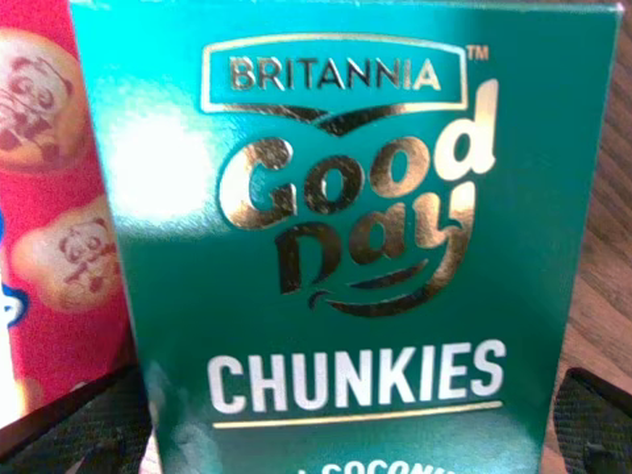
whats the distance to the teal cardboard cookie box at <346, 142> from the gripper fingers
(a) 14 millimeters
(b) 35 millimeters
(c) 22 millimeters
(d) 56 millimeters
d

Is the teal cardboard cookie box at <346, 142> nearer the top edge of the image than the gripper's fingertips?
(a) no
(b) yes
b

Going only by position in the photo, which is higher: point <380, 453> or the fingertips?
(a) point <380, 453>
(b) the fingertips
b

